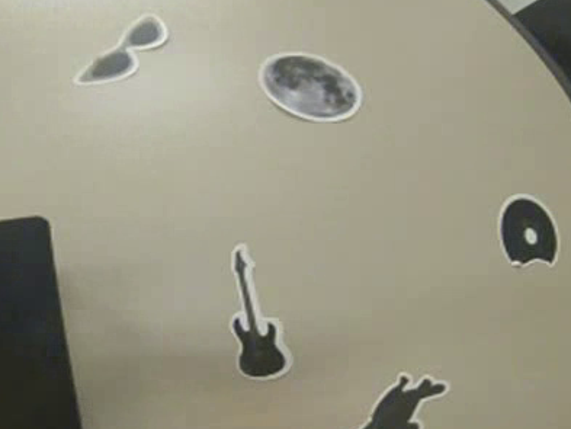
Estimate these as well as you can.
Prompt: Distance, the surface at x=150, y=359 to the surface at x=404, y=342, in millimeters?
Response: That's roughly 98 mm.

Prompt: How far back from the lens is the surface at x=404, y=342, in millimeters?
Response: 174 mm, roughly.

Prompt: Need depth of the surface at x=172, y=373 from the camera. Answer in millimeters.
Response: Approximately 144 mm.

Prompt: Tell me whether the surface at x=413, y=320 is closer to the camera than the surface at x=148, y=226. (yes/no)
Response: no

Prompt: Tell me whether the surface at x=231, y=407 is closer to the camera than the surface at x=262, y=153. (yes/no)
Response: yes

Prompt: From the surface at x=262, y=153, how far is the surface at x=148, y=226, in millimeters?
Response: I get 52 mm.

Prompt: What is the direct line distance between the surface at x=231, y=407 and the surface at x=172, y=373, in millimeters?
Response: Roughly 26 mm.

